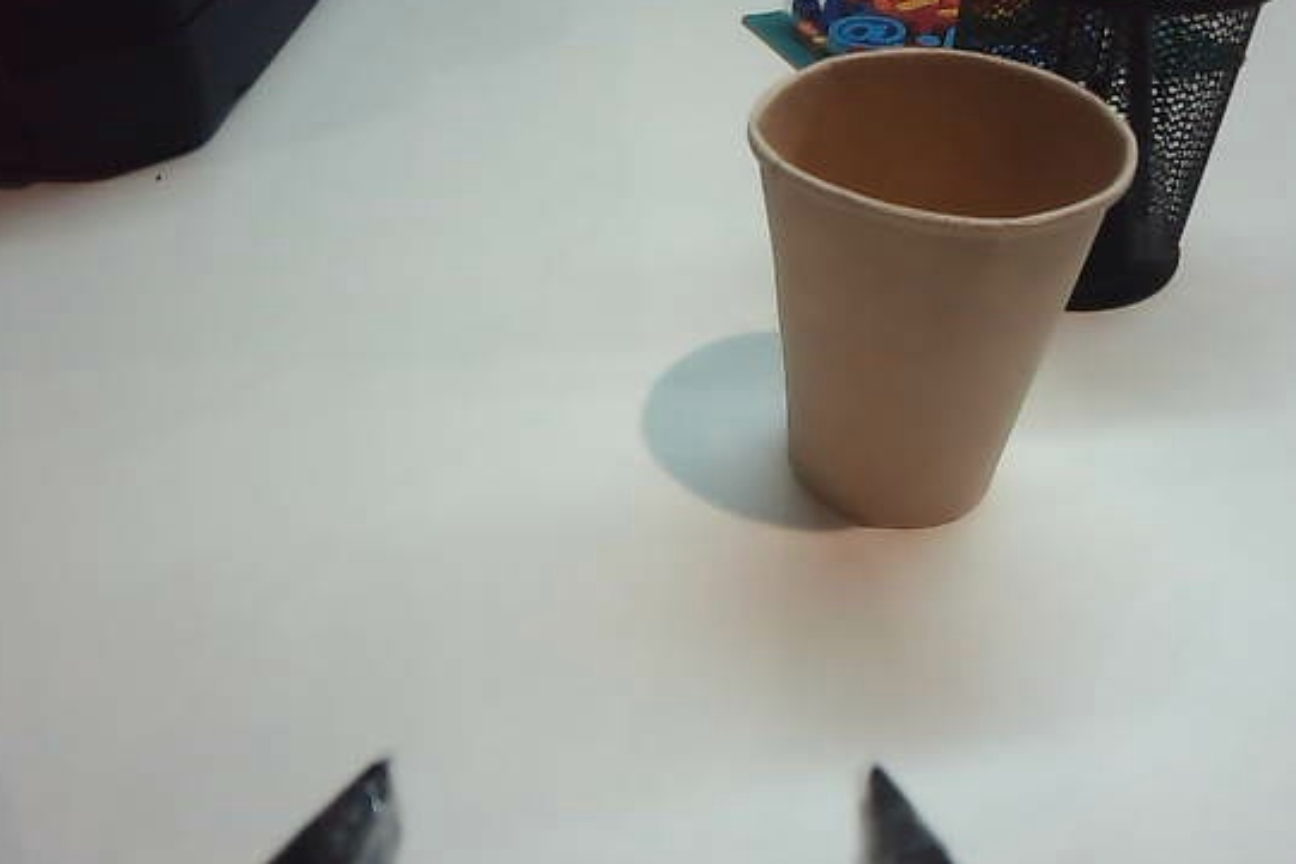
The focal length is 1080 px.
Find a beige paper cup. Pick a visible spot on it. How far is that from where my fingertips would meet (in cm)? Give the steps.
Where the fingertips would meet: at (625, 809), depth ≈ 9.5 cm
Beige paper cup: at (942, 185), depth ≈ 26.2 cm
Ahead = object depth − fingertip depth = 26.2 − 9.5 = 16.7 cm
Right of the fingertips ≈ 6.0 cm
Down from the fingertips ≈ -8.3 cm
Straight-line distance = √(ahead² + right² + down²) = √(16.7² + 6.0² + (-8.3)²) = 19.6 cm
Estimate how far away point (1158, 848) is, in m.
0.20
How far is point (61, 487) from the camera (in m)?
0.27
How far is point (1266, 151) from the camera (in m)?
0.41
